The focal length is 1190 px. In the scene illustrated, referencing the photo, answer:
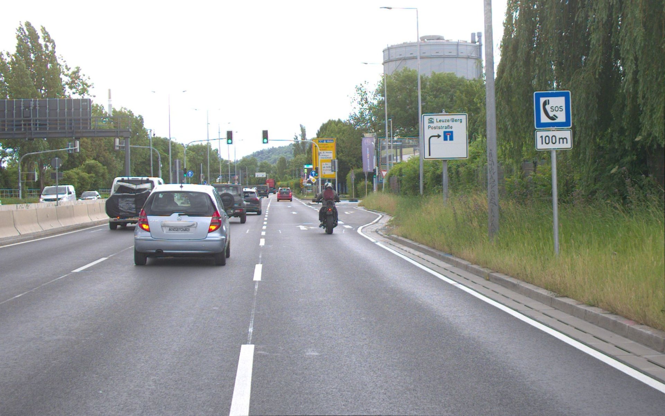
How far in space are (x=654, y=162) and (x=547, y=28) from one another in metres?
4.09

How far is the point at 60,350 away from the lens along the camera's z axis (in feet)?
36.5

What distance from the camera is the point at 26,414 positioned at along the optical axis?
807 cm

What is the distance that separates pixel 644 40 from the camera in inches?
905

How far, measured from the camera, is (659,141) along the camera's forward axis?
983 inches

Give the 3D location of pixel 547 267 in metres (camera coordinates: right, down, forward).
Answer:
(3.14, 0.92, 17.18)

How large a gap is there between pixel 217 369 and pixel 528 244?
1315 centimetres

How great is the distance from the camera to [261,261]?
81.2 ft

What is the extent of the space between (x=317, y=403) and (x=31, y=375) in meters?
2.64

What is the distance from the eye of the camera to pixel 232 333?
41.0 ft

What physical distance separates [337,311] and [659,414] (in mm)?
6884

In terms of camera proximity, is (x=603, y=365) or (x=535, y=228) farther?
(x=535, y=228)

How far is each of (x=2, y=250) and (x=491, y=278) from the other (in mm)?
12469

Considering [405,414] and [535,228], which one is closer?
[405,414]

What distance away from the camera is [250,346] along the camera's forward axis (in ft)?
37.3

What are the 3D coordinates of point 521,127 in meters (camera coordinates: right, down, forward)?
(4.41, -1.76, 27.40)

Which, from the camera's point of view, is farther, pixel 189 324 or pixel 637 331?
pixel 189 324

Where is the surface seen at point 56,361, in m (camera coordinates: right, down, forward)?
(-2.40, 1.38, 10.43)

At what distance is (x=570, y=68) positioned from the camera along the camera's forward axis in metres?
28.8

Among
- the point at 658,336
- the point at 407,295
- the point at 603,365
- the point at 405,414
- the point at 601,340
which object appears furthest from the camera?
the point at 407,295

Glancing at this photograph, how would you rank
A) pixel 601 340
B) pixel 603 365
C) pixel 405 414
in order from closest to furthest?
pixel 405 414 < pixel 603 365 < pixel 601 340

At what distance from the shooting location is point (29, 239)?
106ft

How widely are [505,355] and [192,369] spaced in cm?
294
